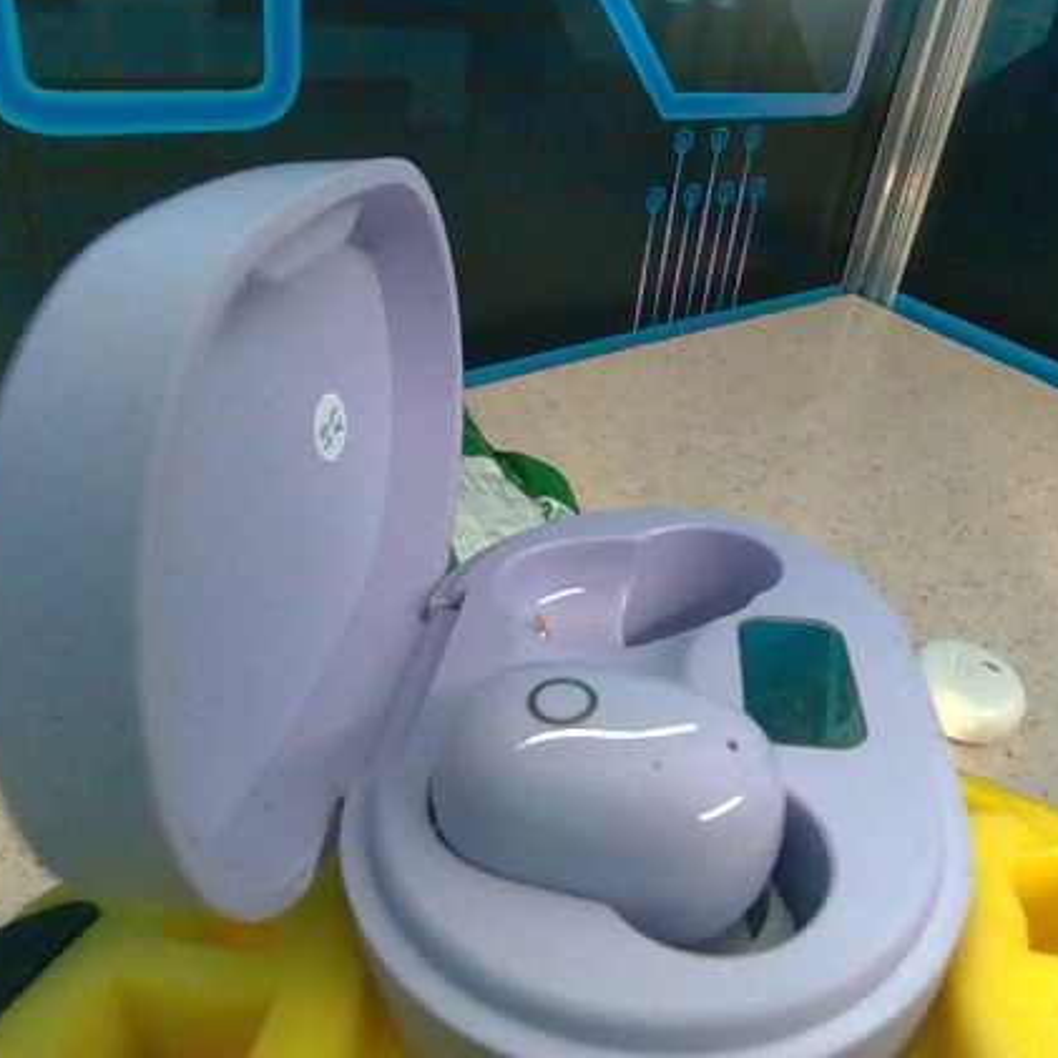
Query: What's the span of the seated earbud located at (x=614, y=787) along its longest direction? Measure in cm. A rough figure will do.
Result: 2 centimetres
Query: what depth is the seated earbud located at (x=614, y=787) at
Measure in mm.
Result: 52 millimetres
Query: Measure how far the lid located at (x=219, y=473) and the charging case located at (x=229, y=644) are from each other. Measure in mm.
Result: 12 millimetres
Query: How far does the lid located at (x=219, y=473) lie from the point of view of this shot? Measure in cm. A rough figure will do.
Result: 6 centimetres
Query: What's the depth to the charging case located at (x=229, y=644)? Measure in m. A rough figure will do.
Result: 0.07 metres
